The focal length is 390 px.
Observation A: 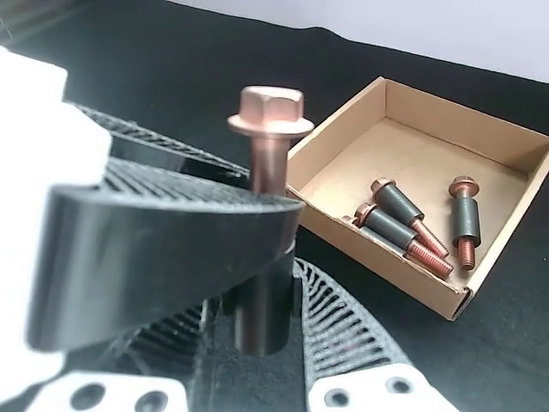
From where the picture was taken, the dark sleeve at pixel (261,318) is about 12 centimetres away.
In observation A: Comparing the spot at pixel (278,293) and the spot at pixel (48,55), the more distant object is the spot at pixel (48,55).
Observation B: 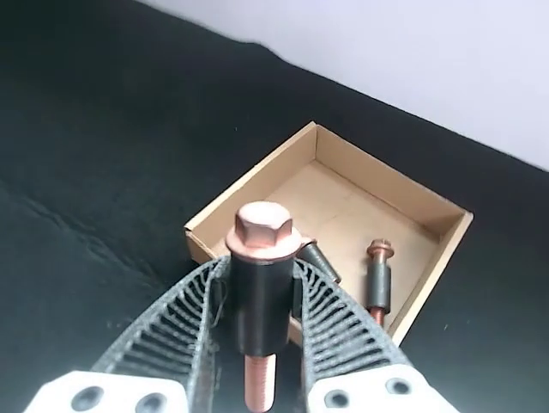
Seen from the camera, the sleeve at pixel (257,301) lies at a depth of 12 centimetres.
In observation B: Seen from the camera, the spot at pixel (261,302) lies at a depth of 12 centimetres.
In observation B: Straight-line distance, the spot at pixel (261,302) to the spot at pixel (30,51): 48 centimetres.
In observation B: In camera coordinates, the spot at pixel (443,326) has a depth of 28 centimetres.
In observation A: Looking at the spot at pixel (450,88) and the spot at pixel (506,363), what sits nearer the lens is the spot at pixel (506,363).
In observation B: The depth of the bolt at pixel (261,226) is 11 centimetres.
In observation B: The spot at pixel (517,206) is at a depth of 36 centimetres.
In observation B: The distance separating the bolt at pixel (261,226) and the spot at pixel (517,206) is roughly 34 centimetres.
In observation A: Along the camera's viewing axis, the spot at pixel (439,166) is 33 centimetres out.
